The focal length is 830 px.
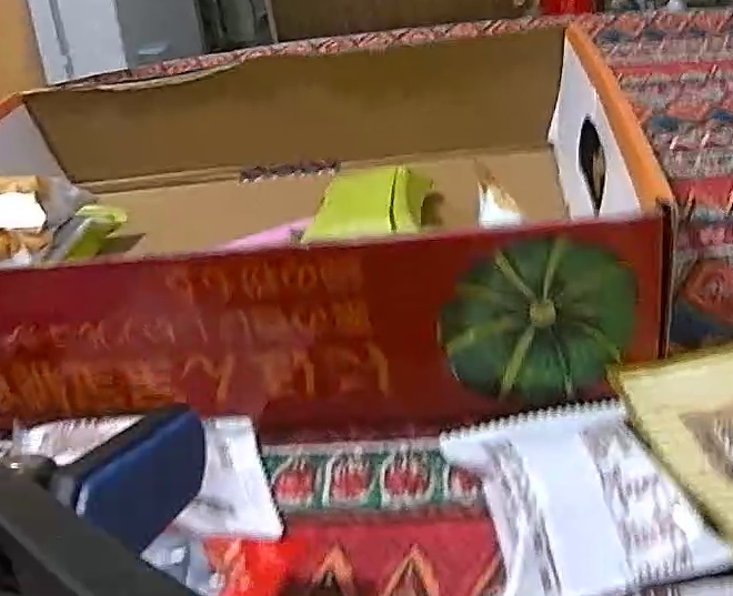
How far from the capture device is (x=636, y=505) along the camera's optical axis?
0.197 m

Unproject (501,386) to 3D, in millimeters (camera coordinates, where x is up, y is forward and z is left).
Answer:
(-28, 252, -41)

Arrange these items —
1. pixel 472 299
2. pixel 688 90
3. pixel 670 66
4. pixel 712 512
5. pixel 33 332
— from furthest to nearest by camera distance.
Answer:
pixel 670 66, pixel 688 90, pixel 33 332, pixel 472 299, pixel 712 512

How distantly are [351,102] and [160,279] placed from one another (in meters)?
0.230

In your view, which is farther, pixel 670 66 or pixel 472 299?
pixel 670 66

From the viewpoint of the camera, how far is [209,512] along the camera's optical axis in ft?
0.768

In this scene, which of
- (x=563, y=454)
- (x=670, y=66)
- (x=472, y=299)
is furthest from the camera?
(x=670, y=66)

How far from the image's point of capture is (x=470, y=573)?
0.688ft

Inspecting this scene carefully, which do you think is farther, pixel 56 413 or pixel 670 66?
pixel 670 66

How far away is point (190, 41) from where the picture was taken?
3.470 m

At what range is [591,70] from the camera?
1.121 feet

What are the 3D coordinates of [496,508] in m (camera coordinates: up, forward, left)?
(-0.057, 0.215, -0.034)

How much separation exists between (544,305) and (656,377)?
43 mm

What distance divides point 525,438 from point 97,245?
26.1 centimetres

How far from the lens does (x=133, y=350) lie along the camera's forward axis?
25.8 cm

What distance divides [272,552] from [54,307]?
0.112 meters

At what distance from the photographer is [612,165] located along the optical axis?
286 mm

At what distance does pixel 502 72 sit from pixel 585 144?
0.305 feet

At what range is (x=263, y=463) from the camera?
0.261 meters

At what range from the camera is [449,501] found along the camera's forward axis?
23.4 centimetres

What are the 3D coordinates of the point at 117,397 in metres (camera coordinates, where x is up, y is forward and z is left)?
(-0.035, 0.271, 0.085)

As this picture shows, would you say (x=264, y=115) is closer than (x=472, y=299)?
No

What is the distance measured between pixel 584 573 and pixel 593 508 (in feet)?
0.063
